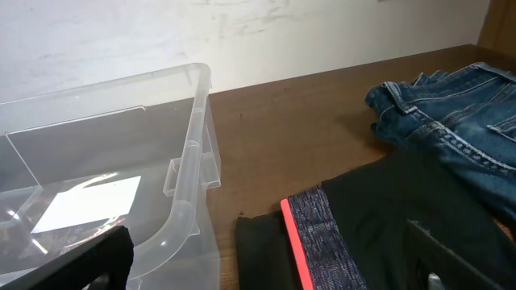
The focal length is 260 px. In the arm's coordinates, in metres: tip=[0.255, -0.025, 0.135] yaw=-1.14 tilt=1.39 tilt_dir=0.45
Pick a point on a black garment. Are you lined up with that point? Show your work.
Black garment: at (401, 188)
Spot straight below the gripper: below the image
Error right in the image ~ 0.118 m
Error up in the image ~ 0.113 m
Image right, in the arm's axes = (cos(yaw), sin(yaw)) = (cos(-1.14), sin(-1.14)) = (0.418, -0.909)
Image up, in the arm's axes = (-sin(yaw), cos(yaw)) = (0.909, 0.418)
Move = error right * image right + error up * image up = 0.118 * (0.418, -0.909) + 0.113 * (0.909, 0.418) = (0.152, -0.060) m
New position = tip + move = (0.255, -0.025) + (0.152, -0.060) = (0.407, -0.085) m
Length of the move = sqrt(0.152**2 + (-0.060)**2) = 0.163 m
Lined up (within 0.02 m)? 0.163 >= 0.02, so no
